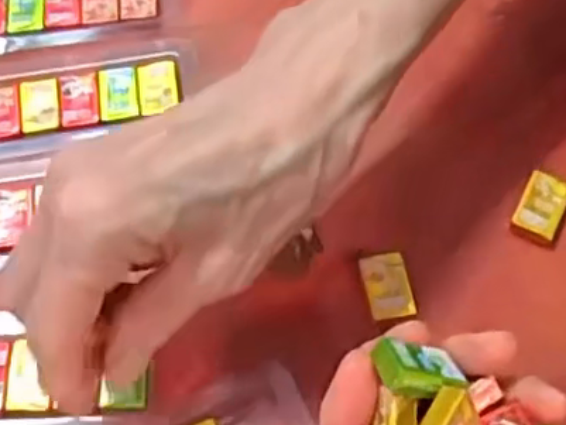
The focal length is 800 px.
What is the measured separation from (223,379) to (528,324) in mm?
118

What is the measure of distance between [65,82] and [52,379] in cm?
15.2

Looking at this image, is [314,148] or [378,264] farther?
[378,264]

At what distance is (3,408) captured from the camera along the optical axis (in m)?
0.290

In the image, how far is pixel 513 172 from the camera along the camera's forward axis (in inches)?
13.29

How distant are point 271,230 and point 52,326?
0.067 m

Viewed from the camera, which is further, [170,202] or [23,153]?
[23,153]

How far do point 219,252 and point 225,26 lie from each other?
162 mm

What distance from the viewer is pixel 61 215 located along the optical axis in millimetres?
214

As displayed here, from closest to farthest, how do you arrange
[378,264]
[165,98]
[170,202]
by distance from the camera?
1. [170,202]
2. [378,264]
3. [165,98]

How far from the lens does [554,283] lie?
320mm

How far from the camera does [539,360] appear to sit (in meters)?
0.309

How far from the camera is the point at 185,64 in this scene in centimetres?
35.1

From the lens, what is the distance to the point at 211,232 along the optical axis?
224mm

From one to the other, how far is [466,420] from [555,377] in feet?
0.279

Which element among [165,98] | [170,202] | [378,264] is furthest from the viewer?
[165,98]

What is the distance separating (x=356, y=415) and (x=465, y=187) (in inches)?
4.87

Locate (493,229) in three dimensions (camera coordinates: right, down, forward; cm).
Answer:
(8.4, 0.7, 32.7)

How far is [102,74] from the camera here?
34.4cm

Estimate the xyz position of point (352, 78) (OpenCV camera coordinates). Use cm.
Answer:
(2.0, -3.8, 22.9)

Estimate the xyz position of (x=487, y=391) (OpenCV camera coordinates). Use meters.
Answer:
(0.063, 0.055, 0.254)

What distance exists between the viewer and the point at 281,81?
233 millimetres

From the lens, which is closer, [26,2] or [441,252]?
[441,252]
